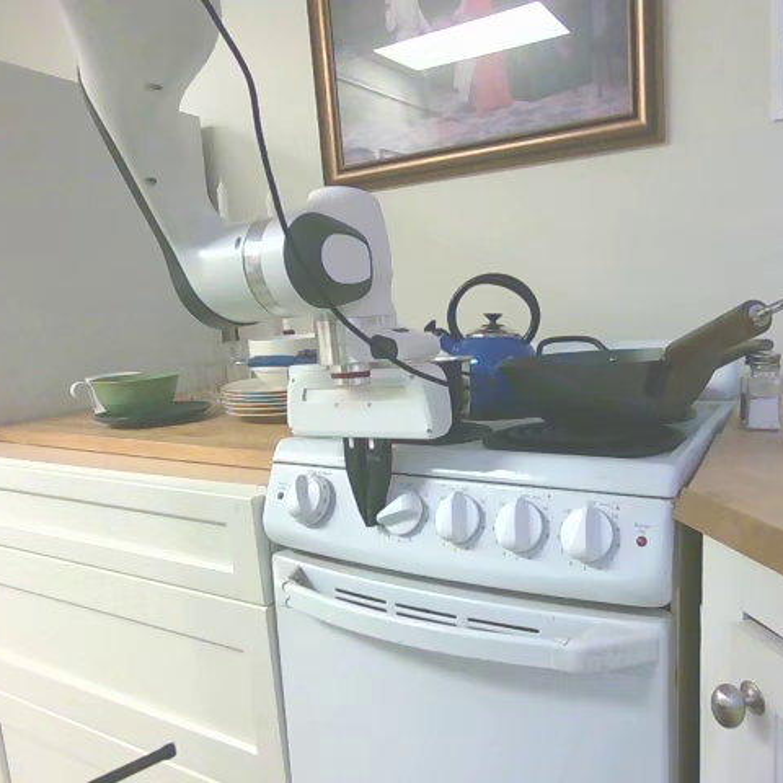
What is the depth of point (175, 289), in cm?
59.9
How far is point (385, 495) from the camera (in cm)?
69.5
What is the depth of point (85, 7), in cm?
42.8
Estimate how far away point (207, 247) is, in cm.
58.2
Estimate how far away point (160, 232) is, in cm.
57.8
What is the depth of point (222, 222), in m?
0.611
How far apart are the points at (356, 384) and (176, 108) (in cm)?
29.2
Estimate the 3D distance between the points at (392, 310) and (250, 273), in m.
0.154
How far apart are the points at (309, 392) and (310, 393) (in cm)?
0.3
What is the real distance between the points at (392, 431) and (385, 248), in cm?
18.6
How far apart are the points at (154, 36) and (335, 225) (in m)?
0.186
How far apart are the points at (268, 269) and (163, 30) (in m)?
0.184
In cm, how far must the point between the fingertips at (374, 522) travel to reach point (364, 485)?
4.4
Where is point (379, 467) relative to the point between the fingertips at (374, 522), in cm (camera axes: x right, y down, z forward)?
0.9, -6.3, -2.2
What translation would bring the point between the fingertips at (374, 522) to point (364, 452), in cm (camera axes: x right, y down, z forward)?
-0.7, -7.8, -1.9
